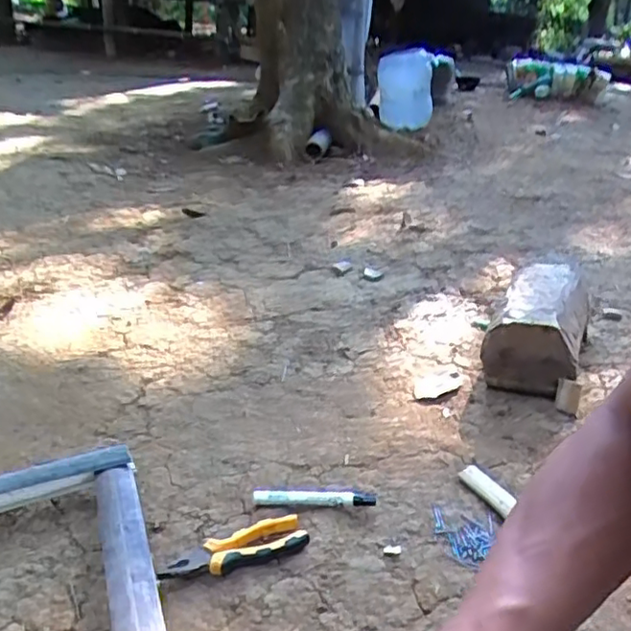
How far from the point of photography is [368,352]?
1075 millimetres

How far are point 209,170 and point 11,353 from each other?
155.3cm

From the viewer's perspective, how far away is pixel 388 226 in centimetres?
170.8

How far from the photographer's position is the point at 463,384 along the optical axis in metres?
0.977

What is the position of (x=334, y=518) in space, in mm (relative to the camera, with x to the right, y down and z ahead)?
(21, 230, 710)

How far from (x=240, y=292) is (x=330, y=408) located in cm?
47.0

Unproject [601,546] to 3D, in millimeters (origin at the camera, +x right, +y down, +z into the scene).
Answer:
(177, 142, 387)

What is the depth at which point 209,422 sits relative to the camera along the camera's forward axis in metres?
0.907

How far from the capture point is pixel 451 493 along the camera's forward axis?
0.754m

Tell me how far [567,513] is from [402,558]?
11.98 inches

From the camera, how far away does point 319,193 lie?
2.101m

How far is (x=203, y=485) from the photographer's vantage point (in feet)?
2.549

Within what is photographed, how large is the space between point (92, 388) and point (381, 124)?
6.995ft

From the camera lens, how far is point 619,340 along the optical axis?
1.118 m

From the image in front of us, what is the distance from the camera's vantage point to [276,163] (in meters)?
2.472

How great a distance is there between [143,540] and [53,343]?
601 mm

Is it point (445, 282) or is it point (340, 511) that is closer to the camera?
point (340, 511)

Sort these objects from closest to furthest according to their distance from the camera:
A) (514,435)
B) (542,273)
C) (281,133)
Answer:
(514,435), (542,273), (281,133)

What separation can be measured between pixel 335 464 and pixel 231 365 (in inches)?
12.16

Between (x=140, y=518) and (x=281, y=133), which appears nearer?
(x=140, y=518)

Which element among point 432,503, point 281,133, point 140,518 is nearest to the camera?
point 140,518

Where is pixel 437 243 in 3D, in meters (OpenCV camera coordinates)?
(0.308, -0.182, 1.578)

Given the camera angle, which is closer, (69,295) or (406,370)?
(406,370)
